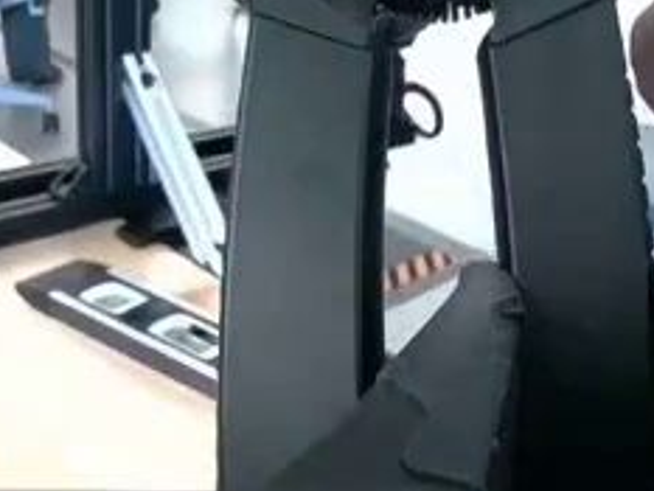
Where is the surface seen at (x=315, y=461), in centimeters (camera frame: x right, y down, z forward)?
(0.0, 1.5, 6.5)

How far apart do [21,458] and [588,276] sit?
36.8cm

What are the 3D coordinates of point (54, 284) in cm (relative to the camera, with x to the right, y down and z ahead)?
(-14.3, 1.9, 53.6)

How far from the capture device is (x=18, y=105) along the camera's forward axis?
3.117m

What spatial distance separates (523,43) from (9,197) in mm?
575

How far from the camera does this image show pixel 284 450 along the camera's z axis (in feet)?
0.344

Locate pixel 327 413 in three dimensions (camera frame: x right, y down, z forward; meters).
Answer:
(0.000, 0.018, 0.105)

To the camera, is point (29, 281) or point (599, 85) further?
point (29, 281)

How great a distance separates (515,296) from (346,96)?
0.033 m

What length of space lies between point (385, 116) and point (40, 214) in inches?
20.82

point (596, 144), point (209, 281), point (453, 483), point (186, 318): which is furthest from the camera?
point (209, 281)

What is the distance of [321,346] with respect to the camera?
4.18 inches

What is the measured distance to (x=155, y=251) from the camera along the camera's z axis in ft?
1.992

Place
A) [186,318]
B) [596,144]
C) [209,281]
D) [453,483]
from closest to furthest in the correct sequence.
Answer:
[453,483], [596,144], [186,318], [209,281]

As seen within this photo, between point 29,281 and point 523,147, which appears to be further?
point 29,281

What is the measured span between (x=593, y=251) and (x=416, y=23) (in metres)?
0.039

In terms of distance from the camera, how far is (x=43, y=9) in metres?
3.085

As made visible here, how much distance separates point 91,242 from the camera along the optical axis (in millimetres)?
610

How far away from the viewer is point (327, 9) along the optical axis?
0.114 metres

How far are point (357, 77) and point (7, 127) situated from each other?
313.0 centimetres

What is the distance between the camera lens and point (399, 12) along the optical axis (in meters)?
0.116

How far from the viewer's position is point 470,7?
11.7 centimetres

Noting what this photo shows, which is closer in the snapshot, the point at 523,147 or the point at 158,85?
the point at 523,147
